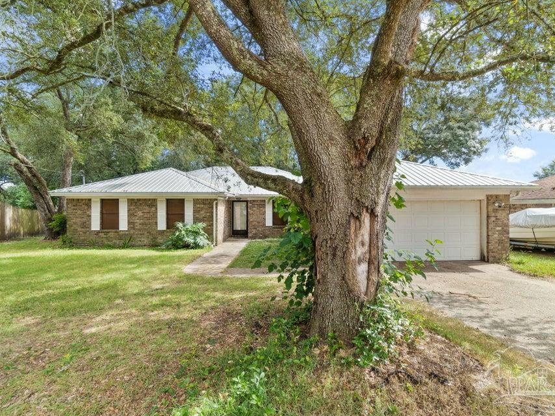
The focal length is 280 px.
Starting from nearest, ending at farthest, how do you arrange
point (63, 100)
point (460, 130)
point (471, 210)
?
1. point (471, 210)
2. point (63, 100)
3. point (460, 130)

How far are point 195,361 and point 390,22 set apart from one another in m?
3.95

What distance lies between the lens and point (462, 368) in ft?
8.52

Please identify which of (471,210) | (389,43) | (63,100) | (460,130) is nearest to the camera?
(389,43)

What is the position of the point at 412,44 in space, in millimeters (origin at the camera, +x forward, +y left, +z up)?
(2996, -1500, 1805)

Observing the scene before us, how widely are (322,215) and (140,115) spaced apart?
5.17 meters

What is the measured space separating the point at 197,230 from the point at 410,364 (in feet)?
34.3

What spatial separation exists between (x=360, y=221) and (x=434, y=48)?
3489 millimetres

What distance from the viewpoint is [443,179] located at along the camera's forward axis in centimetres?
809

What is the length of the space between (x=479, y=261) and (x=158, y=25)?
10.2 meters

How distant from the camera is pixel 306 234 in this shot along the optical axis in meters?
3.23

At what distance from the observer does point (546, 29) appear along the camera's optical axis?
13.3 ft

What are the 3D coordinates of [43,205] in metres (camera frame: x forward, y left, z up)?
(14.76, 11.81, 0.15)

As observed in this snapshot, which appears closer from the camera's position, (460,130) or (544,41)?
(544,41)

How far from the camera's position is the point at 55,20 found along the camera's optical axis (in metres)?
4.34

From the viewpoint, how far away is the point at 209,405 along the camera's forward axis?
2134 mm

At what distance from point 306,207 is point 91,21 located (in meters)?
4.27

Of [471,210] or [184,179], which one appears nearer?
[471,210]

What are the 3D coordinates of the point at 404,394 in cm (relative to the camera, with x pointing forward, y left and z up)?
(227, -107, -155)

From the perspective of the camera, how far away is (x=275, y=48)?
109 inches

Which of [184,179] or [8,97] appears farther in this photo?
[184,179]

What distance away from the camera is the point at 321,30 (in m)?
5.80

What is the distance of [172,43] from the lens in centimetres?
533
